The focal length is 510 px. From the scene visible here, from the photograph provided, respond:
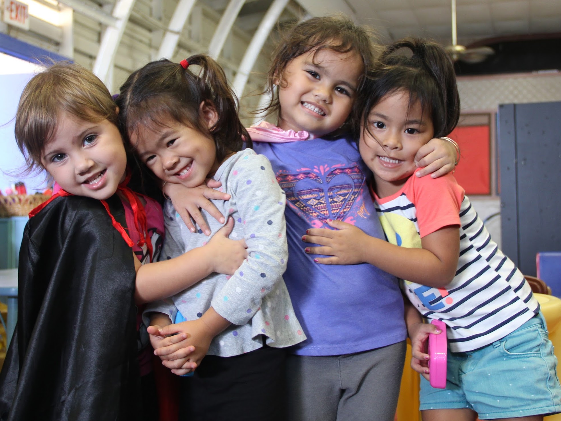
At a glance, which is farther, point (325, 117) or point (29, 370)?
point (325, 117)

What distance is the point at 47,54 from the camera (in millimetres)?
3245

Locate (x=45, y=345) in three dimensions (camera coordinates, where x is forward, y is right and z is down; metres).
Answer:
(1.03, -0.48, 0.27)

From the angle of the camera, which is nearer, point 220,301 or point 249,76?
point 220,301

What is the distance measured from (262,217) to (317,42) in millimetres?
536

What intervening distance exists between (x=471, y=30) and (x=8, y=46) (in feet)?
22.6

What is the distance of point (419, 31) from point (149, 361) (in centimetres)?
720

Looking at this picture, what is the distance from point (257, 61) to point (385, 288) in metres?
4.98

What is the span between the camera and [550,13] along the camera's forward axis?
7.05 m

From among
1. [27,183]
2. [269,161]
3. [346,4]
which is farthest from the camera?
[346,4]

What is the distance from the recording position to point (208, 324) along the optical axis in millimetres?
1038

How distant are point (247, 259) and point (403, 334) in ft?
1.59

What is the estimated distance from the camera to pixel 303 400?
1.21 metres

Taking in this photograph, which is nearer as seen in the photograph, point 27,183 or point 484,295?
point 484,295

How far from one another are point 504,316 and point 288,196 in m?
0.63

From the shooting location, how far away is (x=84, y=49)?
3655mm

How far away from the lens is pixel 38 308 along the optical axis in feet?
3.56

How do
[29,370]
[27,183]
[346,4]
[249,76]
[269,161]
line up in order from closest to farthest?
1. [29,370]
2. [269,161]
3. [27,183]
4. [249,76]
5. [346,4]

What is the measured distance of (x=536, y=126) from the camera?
364 cm

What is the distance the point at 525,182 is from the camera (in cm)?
369

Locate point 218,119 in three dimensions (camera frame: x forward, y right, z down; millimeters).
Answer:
(1254, -153, -225)

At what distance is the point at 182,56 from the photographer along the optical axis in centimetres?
478

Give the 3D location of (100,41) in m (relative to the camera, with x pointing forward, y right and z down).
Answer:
(3.86, -1.37, -1.29)
